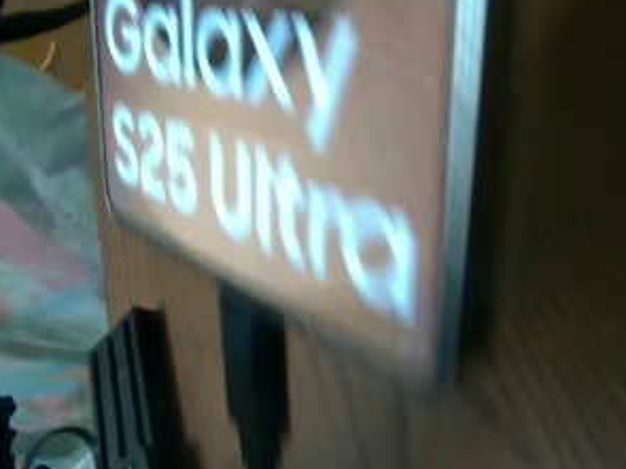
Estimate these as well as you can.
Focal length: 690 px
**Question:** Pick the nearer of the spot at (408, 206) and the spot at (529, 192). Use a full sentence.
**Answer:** Comparing the spot at (408, 206) with the spot at (529, 192), the nearer to the camera is the spot at (408, 206).

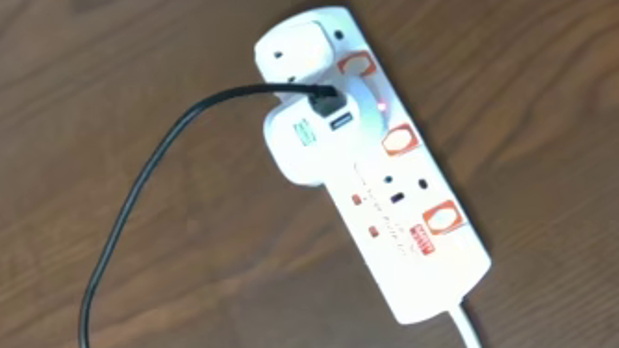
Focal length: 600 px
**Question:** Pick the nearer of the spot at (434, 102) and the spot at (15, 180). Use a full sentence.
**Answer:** Comparing the spot at (434, 102) with the spot at (15, 180), the nearer to the camera is the spot at (434, 102).

